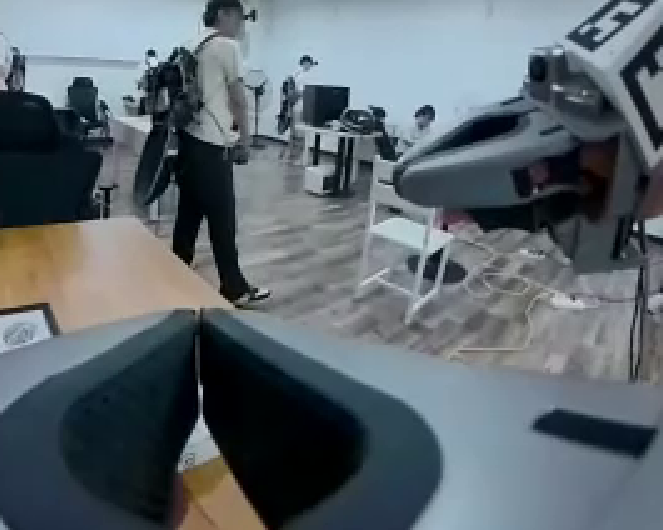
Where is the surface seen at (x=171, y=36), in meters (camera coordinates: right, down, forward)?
(-2.467, -3.671, 4.936)

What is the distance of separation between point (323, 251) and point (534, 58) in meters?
2.860

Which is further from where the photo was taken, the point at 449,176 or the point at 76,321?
the point at 76,321

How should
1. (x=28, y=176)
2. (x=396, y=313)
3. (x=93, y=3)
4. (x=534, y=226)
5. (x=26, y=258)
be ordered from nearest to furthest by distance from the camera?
1. (x=534, y=226)
2. (x=26, y=258)
3. (x=28, y=176)
4. (x=396, y=313)
5. (x=93, y=3)

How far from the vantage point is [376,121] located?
168.42 inches

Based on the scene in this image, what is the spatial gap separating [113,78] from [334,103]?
3.430 metres

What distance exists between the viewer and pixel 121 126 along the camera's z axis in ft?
10.198

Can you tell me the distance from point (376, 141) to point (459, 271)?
2.308 metres

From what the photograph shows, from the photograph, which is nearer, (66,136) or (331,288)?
(66,136)

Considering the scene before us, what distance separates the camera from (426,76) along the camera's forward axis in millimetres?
5048

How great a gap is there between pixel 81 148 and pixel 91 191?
189 mm

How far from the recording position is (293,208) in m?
3.908

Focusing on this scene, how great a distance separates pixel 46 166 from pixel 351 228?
9.530 ft

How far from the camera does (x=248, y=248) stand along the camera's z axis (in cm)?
289.6

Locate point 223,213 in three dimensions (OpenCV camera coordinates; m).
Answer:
(-0.561, -0.258, 1.959)

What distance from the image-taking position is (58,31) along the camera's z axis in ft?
12.057

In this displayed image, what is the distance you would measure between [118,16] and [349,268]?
16.736ft

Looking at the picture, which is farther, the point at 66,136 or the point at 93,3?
the point at 93,3

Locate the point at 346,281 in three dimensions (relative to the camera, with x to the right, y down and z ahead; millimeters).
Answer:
(100, 109, 2676)

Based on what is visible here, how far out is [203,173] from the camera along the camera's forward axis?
5.983 ft

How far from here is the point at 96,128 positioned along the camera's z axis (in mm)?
4527

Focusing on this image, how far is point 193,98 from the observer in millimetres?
1665

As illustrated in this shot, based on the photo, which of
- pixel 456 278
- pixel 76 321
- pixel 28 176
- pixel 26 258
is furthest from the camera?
pixel 456 278
